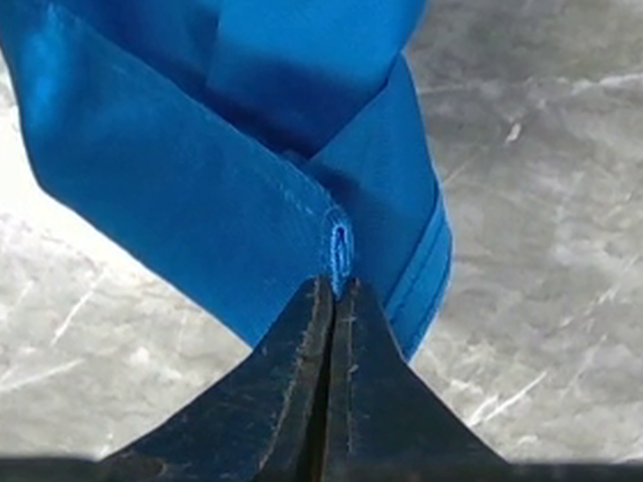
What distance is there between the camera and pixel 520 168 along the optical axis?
1.181 feet

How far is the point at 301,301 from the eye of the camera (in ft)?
0.436

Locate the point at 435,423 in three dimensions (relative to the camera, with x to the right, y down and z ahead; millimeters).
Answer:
(11, 18, 89)

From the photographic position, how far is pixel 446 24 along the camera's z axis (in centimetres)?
35.4

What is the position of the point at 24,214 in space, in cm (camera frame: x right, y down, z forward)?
(-12.7, -1.2, 39.4)

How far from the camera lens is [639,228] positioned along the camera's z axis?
1.171 ft

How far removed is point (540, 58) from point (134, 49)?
0.159 m

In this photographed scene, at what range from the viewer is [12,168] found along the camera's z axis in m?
0.391

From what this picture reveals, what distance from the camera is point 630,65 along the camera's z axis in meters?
0.347

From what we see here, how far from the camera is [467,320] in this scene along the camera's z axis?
373mm

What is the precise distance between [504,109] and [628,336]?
106 millimetres

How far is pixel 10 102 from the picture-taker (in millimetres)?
386

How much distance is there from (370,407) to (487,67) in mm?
283

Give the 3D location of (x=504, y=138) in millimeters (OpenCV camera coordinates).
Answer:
(74, -41, 359)

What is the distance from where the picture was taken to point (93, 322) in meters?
0.397

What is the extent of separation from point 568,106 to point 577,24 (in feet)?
0.107

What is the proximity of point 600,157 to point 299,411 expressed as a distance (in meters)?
0.290
